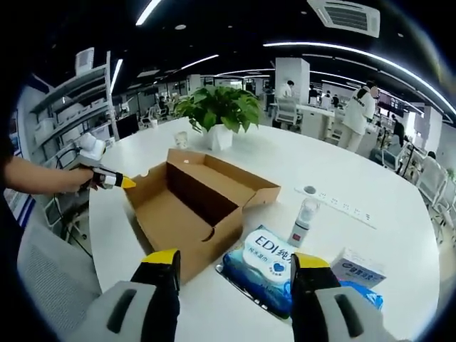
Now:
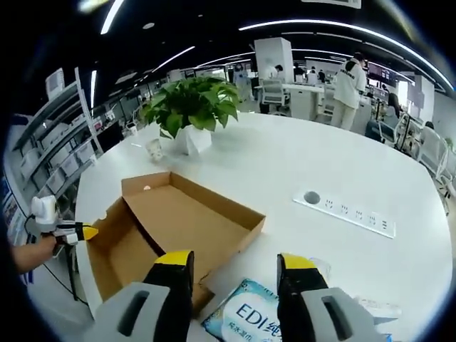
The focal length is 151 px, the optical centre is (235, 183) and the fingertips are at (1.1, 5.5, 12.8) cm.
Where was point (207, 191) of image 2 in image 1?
[236, 168]
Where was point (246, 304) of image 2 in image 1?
[262, 236]
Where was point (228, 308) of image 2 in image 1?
[248, 239]
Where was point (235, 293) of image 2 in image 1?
[254, 230]
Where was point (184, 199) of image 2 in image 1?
[216, 174]
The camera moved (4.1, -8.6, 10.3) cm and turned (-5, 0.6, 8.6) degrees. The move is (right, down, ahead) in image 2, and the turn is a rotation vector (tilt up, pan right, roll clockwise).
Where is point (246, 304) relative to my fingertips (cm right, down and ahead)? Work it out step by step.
Same point in image 1: (262, 236)
Lens distortion: too large to triangulate
Depth ≈ 13.7 cm
Right of the camera ≈ 1.3 cm
Down from the camera ≈ 14.5 cm
Offset = (right, down, depth) - fingertips = (1.3, 14.5, 13.7) - (1.1, 5.5, 12.8) = (0.2, 9.0, 0.9) cm
Would closing now pinch that exact spot? no
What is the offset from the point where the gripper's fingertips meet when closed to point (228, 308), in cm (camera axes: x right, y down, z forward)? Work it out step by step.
Same point in image 1: (248, 239)
Lens distortion: too large to triangulate
Depth ≈ 13.6 cm
Right of the camera ≈ -0.9 cm
Down from the camera ≈ 15.2 cm
Offset = (right, down, depth) - fingertips = (-0.9, 15.2, 13.6) - (1.1, 5.5, 12.8) = (-2.0, 9.7, 0.8) cm
Would closing now pinch that exact spot? no
